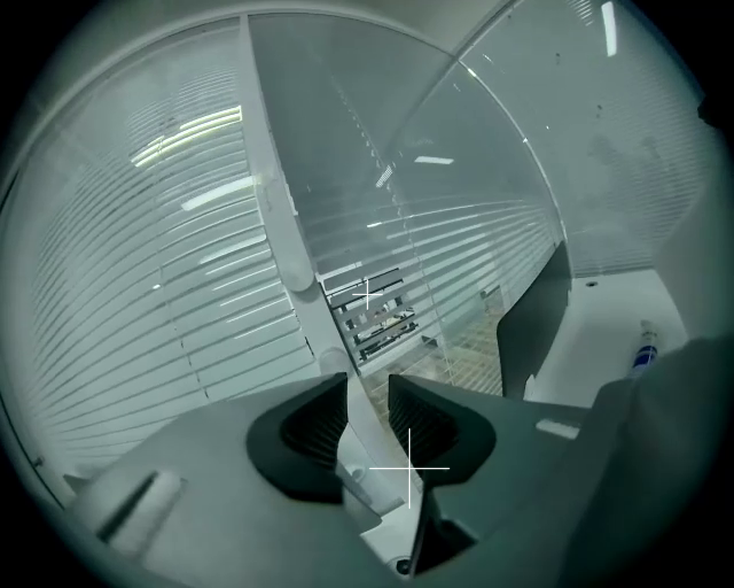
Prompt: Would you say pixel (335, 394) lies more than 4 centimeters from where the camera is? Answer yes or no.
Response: Yes

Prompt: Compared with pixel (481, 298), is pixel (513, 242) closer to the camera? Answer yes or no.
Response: No

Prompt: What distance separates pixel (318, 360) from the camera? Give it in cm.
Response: Roughly 16 centimeters from the viewpoint.

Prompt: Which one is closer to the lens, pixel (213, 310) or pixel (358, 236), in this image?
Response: Pixel (213, 310).

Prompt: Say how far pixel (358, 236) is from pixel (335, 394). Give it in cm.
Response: Roughly 17 centimeters in a straight line.

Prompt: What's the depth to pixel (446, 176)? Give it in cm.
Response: I'd estimate 27 centimeters.

